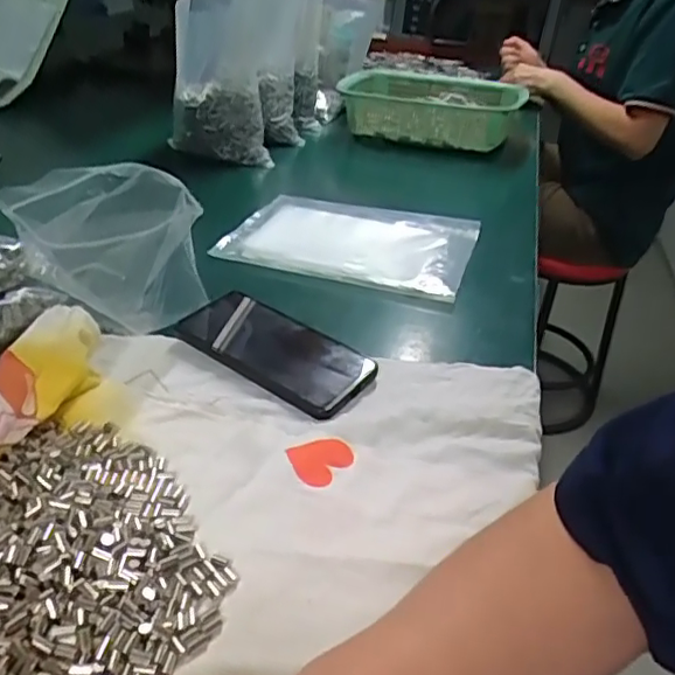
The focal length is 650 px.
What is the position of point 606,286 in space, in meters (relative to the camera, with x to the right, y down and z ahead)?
(0.593, -0.112, 1.438)

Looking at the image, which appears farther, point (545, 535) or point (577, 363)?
point (577, 363)

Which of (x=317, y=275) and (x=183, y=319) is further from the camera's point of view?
(x=317, y=275)

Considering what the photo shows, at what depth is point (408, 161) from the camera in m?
1.010

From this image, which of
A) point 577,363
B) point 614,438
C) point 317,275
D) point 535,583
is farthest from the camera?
point 577,363

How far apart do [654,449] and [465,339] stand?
0.921 ft

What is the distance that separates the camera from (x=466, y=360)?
552mm

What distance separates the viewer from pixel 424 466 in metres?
0.443

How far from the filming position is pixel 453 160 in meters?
1.019

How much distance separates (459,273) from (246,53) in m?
0.512

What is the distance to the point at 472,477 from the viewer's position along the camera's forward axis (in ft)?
1.436

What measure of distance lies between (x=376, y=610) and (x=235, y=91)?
78.7 cm

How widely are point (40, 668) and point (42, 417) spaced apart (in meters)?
0.187

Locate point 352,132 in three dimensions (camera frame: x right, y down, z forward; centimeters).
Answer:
(2.5, -34.6, 110.2)

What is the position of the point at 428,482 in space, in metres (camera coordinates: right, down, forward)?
(0.060, 0.096, 0.432)

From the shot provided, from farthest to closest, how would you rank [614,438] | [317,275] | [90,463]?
[317,275] > [90,463] > [614,438]

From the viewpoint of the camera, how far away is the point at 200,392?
49.4cm

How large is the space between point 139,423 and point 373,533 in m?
0.186

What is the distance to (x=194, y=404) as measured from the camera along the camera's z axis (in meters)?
0.480

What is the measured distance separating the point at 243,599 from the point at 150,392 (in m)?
0.194

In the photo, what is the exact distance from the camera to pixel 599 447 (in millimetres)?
327

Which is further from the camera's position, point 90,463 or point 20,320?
point 20,320

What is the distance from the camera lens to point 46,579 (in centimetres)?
33.2
